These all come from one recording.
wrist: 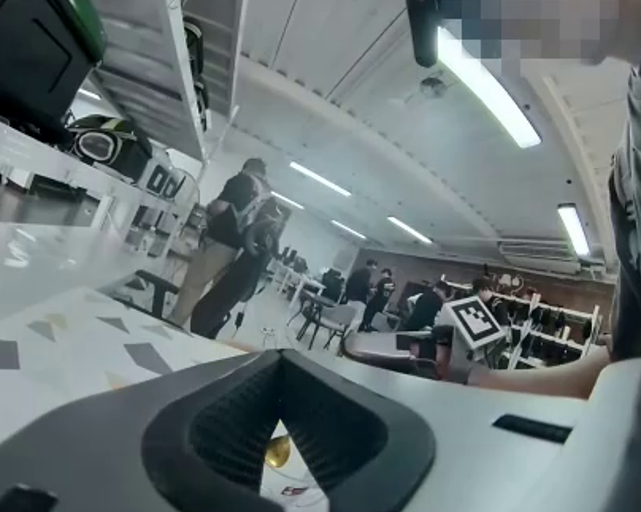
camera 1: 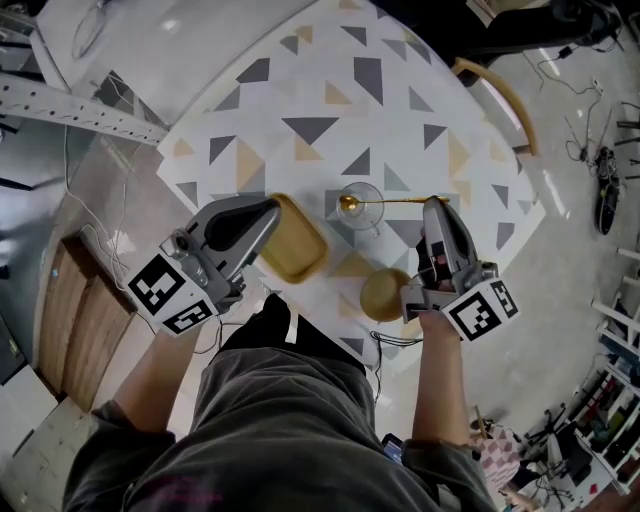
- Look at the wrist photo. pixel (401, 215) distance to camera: 4.54 metres
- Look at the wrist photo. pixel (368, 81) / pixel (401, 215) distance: 2.86 metres
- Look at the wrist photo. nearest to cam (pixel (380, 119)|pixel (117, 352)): Pixel (117, 352)
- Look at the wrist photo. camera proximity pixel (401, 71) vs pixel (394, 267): Pixel (401, 71)
